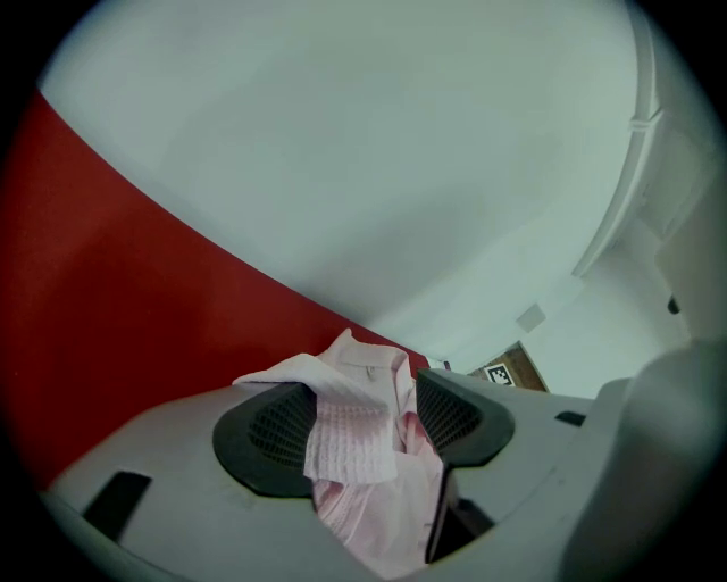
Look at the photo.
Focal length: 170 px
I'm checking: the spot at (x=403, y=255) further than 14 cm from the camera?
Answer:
yep
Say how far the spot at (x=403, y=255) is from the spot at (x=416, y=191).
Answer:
9.8 cm
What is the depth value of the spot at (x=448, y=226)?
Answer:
24.4 cm or so.
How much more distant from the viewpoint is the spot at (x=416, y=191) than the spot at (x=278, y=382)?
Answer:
11.7 cm.
